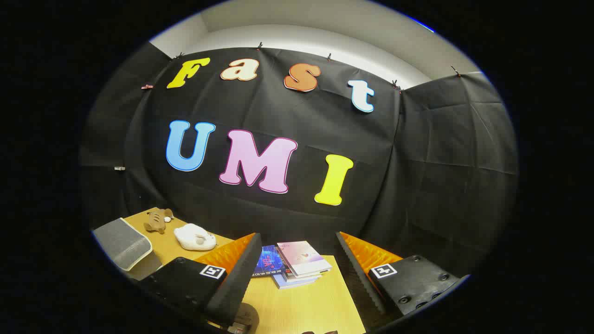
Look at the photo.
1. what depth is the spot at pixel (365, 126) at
80.6cm
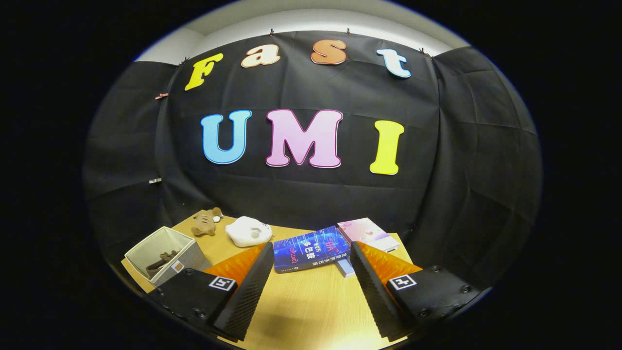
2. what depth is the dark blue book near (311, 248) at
49.6cm
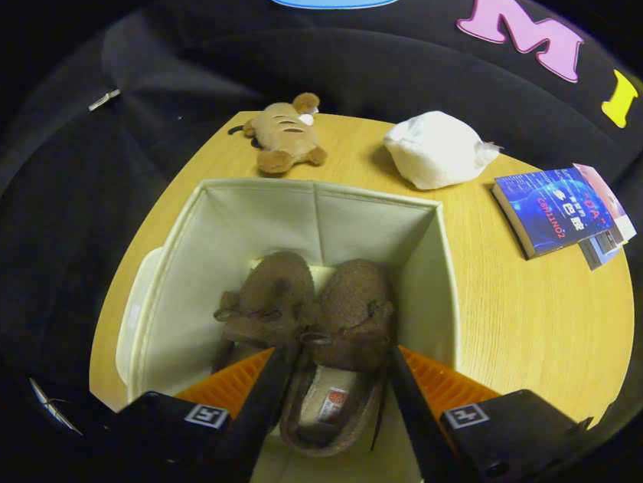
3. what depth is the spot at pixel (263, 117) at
44.2cm
